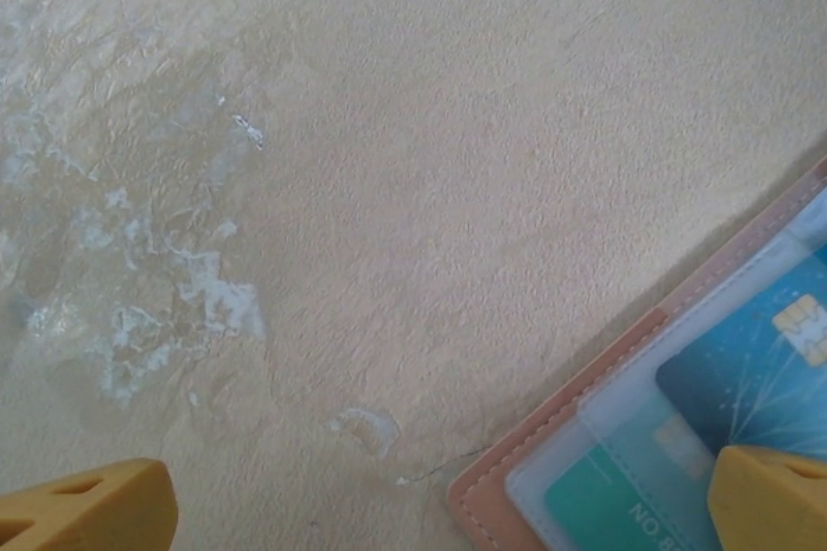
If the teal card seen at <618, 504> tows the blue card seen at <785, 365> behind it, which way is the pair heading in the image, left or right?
left

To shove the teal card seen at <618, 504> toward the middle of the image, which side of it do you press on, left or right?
right

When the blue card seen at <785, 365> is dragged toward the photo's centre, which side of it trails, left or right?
right

